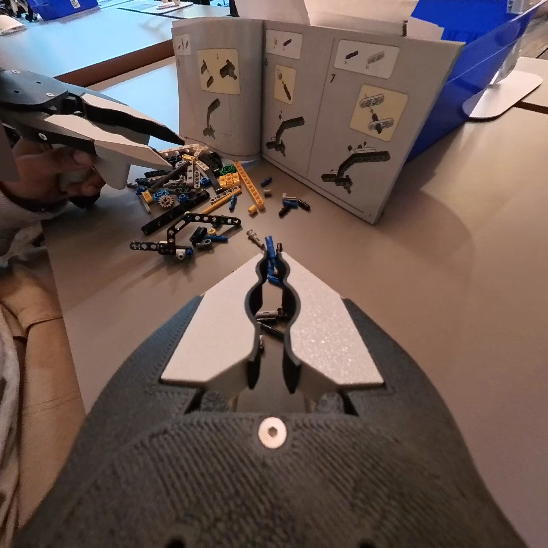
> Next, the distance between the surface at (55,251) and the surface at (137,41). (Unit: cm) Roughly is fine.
81cm
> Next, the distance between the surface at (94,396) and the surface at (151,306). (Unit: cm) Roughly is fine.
7cm
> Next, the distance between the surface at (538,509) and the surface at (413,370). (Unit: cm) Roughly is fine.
13cm
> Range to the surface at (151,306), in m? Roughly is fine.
0.21m
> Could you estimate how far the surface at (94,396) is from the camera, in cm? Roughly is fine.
17cm
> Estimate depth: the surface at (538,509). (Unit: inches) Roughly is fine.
4in
